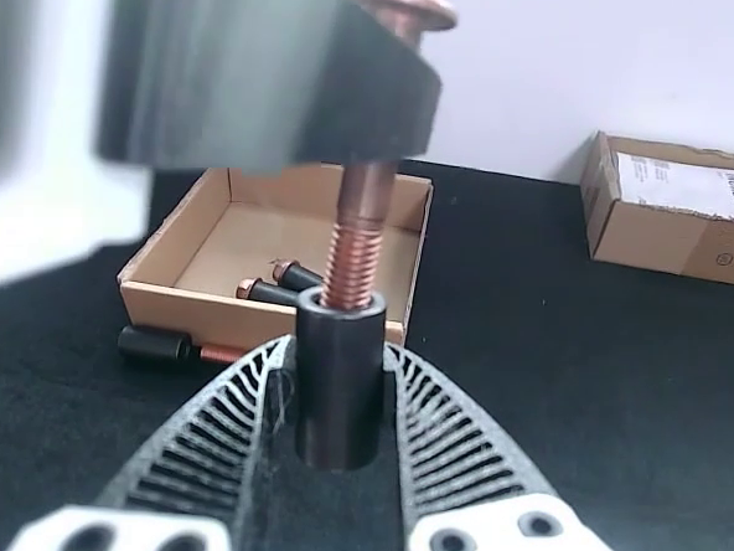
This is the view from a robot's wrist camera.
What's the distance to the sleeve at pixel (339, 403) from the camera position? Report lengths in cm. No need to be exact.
I'd say 12cm.
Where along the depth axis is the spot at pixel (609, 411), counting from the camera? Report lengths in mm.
304mm, roughly.
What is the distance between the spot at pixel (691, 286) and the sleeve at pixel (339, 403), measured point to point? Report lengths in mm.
373mm or so.
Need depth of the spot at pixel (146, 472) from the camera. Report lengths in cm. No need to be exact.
Looks like 9cm.
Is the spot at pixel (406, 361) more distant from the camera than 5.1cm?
Yep
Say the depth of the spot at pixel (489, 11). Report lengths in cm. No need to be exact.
Somewhere near 43cm.
